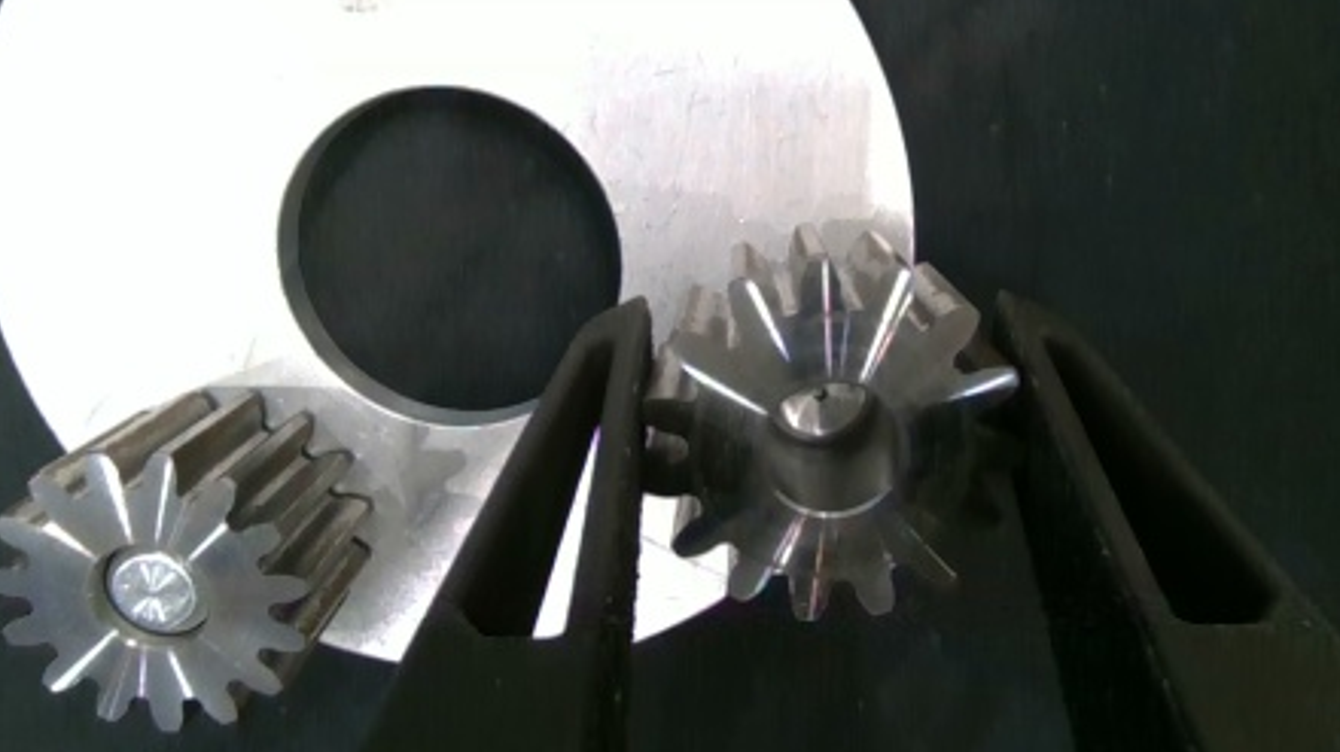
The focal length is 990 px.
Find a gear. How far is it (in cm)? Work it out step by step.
Location: (184, 528)
Edge pixels: (112, 433), (260, 692)
Size in pixels = sqrt((260 - 112)^2 + (692 - 433)^2) = 298 px
Physical size ≈ 4.1 cm
Depth = focal length * physical size / size in pixels = 990 * 4.1 / 298 = 13.6 cm
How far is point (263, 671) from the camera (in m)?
0.14
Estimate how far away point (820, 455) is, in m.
0.10
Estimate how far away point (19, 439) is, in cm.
16.1
